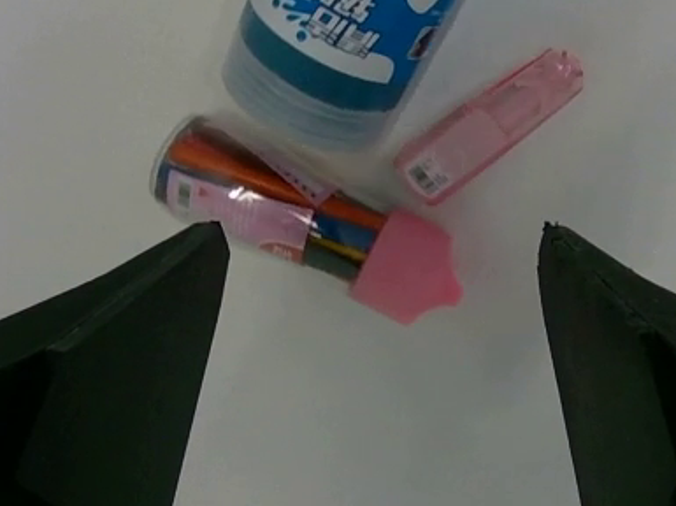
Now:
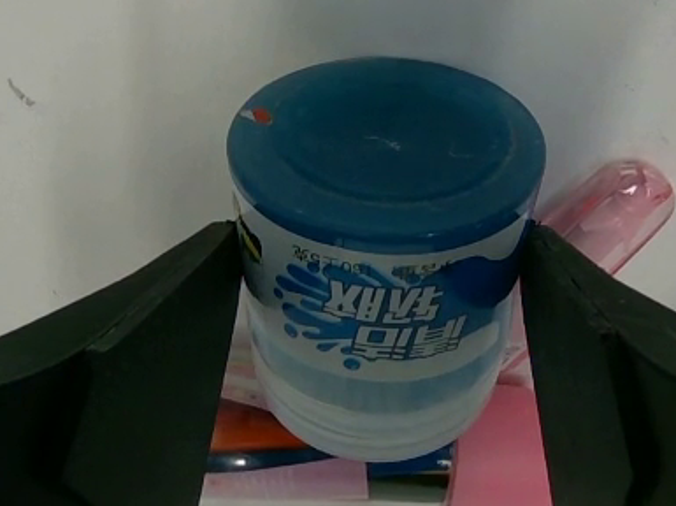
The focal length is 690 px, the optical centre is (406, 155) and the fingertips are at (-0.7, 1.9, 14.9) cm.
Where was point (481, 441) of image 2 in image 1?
[394, 241]
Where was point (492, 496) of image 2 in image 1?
[387, 287]
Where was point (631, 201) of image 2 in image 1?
[554, 73]
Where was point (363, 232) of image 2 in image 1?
out of view
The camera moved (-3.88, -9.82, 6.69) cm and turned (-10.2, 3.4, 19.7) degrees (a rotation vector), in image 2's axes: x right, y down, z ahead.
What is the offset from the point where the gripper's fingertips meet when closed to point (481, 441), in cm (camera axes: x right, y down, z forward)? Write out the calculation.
In image 1: (394, 241)
Lens distortion: small
Without the rotation = (394, 241) rotated by (10.2, -3.4, -19.7) degrees = (363, 126)
Disparity in y = 126 - 441 = -315 px
Pixels from centre = 126 - 155 = -29 px
Depth = (focal length * move down - pixels from centre * move ahead) / disparity = (690 * (-9.82) - (-29) * 6.69) / (-315) = (-6775.8 - (-194.01)) / (-315) = -6581.79 / (-315) = 20.9 cm
Right of the camera = (x - centre x) * depth / focal length = (481 - 406) * 20.9 / 690 = 2.3 cm
Down from the camera = (y - centre y) * depth / focal length = (441 - 155) * 20.9 / 690 = 8.7 cm
Offset = (right, down, depth) - fingertips = (2.3, 8.7, 20.9) - (-0.7, 1.9, 14.9) = (3.0, 6.8, 6.0) cm
Between the fingers? no
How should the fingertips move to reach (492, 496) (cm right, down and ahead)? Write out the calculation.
In image 1: (387, 287)
Lens distortion: small
Without the rotation = (387, 287) rotated by (10.2, -3.4, -19.7) degrees = (372, 171)
Disparity in y = 171 - 496 = -325 px
Pixels from centre = 171 - 155 = 16 px
Depth = (focal length * move down - pixels from centre * move ahead) / disparity = (690 * (-9.82) - 16 * 6.69) / (-325) = (-6775.8 - 107.04) / (-325) = -6882.84 / (-325) = 21.2 cm
Right of the camera = (x - centre x) * depth / focal length = (492 - 406) * 21.2 / 690 = 2.6 cm
Down from the camera = (y - centre y) * depth / focal length = (496 - 155) * 21.2 / 690 = 10.5 cm
Offset = (right, down, depth) - fingertips = (2.6, 10.5, 21.2) - (-0.7, 1.9, 14.9) = (3.3, 8.6, 6.3) cm
Between the fingers? no
